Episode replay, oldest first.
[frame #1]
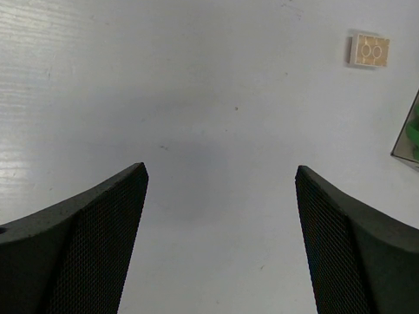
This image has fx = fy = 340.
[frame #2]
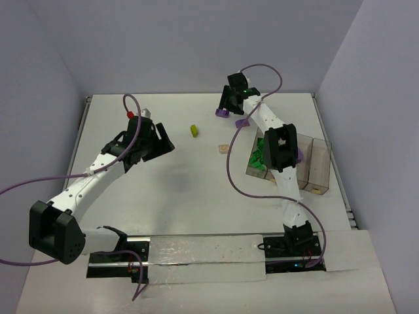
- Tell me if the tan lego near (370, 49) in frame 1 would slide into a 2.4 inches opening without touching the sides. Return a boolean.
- True
